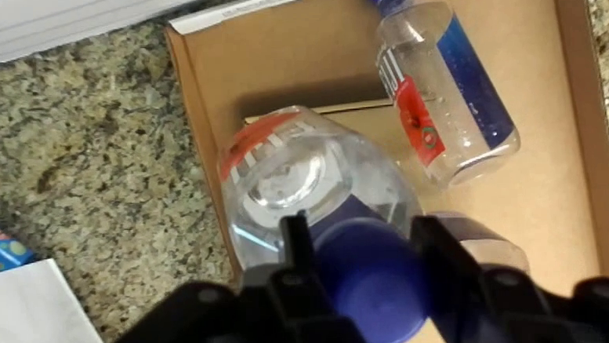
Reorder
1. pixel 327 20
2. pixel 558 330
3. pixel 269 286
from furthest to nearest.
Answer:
1. pixel 327 20
2. pixel 269 286
3. pixel 558 330

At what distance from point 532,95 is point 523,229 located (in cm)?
12.0

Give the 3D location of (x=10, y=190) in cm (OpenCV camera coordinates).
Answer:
(-27.8, 1.8, 52.5)

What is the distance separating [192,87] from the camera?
500 millimetres

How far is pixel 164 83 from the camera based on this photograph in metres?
0.512

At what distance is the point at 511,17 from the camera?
19.87 inches

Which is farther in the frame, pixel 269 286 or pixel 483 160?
pixel 483 160

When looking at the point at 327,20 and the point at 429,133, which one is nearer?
the point at 429,133

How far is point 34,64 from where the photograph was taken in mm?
508

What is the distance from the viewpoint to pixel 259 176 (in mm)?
215

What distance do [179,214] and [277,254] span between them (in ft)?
1.140

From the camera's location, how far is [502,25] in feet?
1.660

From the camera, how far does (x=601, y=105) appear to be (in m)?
0.483

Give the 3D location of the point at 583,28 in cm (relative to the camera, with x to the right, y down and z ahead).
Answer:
(21.9, -11.2, 48.0)

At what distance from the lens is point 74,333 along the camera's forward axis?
18.79 inches

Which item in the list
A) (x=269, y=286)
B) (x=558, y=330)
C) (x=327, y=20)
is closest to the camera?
(x=558, y=330)

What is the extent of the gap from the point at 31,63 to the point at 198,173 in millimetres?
179

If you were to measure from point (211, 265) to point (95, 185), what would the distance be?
0.132 metres

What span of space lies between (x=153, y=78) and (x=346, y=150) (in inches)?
13.44

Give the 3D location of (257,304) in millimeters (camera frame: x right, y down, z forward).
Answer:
(-10, 29, 124)

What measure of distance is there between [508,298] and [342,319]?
1.51 inches

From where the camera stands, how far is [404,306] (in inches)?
5.79

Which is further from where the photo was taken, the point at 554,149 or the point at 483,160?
the point at 554,149
